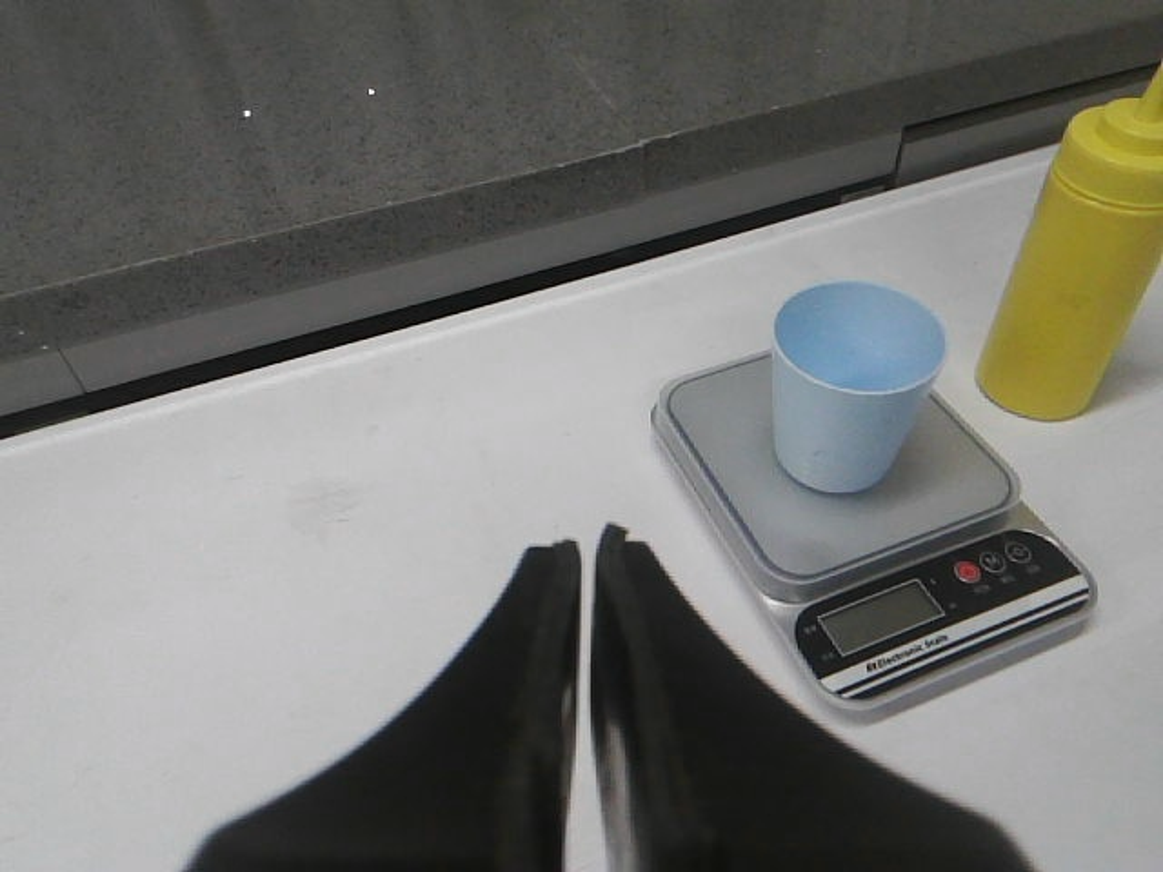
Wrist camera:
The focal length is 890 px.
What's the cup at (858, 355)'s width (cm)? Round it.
7cm
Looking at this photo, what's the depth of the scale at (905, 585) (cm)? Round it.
42cm
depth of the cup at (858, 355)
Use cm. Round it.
43cm
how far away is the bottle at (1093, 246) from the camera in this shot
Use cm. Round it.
43cm
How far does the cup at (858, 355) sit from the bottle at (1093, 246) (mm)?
121mm
